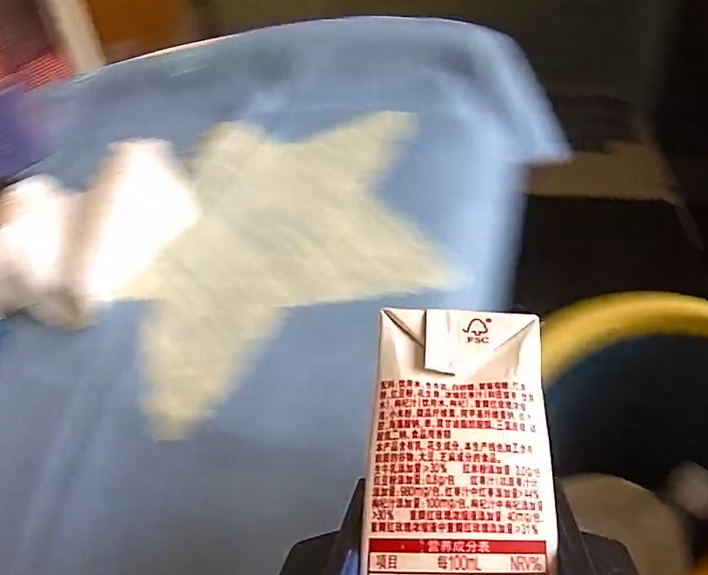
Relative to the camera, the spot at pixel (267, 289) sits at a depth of 25.3 centimeters.
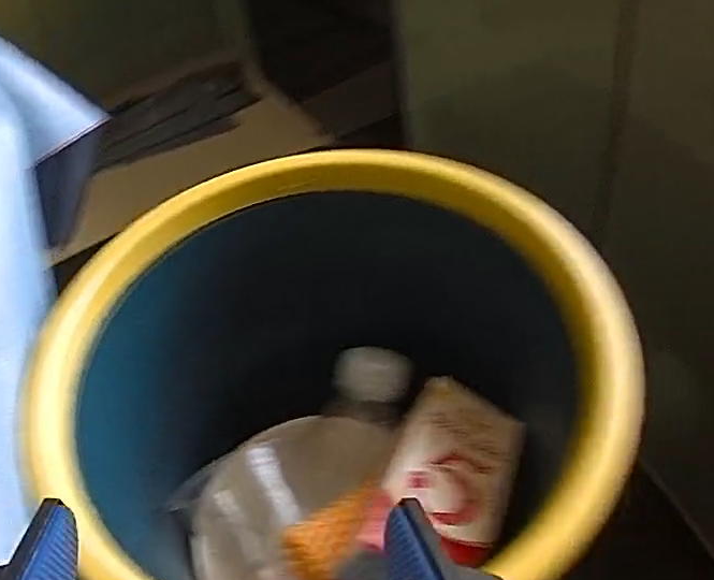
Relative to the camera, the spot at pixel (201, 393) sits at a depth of 34.7 centimeters.
